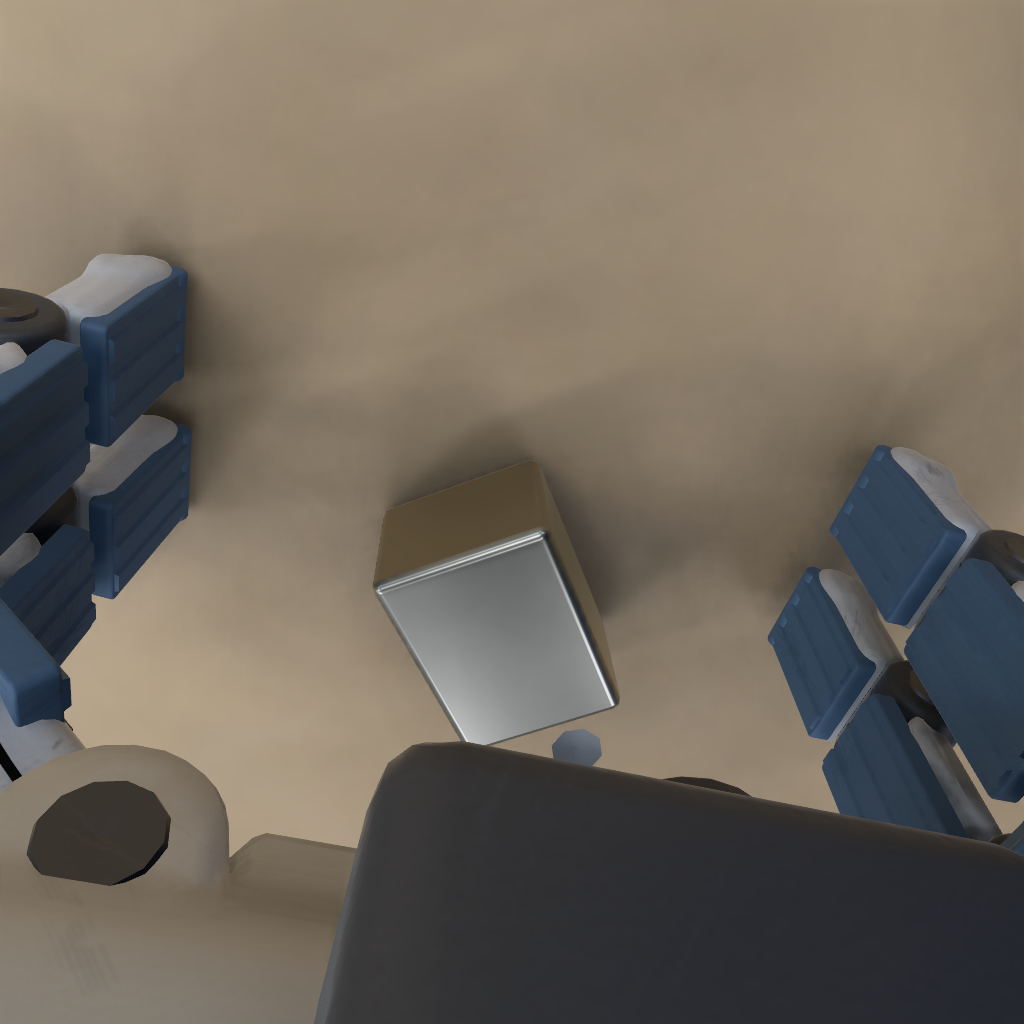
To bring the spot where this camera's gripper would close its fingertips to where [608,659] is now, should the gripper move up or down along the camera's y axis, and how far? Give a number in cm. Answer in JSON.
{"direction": "down", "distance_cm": 3.5}

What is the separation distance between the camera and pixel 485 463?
153mm

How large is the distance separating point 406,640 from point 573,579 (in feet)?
0.102

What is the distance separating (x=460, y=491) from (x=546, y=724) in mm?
47

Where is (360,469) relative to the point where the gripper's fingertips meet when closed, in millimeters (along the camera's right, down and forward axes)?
(-29, -1, 3)

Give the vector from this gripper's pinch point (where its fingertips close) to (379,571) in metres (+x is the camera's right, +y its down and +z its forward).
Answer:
(-0.023, 0.017, -0.012)

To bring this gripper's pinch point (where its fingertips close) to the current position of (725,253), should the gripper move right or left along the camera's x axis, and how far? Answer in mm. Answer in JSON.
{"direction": "right", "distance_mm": 35}

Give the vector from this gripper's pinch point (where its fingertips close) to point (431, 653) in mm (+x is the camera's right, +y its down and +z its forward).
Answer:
(-15, 32, -7)

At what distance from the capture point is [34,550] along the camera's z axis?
0.356 ft

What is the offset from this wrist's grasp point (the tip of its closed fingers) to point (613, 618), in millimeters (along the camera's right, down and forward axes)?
(21, 30, 25)

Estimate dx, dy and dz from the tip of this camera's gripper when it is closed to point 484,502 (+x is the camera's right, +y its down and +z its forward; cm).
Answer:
(-0.6, 0.5, -0.5)

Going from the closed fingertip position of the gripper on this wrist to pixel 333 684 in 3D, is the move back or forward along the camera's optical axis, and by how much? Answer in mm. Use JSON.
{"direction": "forward", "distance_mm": 30}

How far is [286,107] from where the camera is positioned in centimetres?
12.0

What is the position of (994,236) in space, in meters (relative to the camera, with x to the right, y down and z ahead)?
(0.081, -0.046, 0.136)

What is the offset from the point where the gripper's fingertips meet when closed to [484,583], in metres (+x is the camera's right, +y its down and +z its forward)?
(-0.005, 0.019, -0.014)

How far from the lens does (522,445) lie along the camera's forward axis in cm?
15.1

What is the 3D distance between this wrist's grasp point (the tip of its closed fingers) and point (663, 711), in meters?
0.075

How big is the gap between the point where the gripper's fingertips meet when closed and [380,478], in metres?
0.026

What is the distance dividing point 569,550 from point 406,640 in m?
0.035

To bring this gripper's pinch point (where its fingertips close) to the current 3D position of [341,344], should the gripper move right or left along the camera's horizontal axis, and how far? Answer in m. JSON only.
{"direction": "left", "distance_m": 0.030}
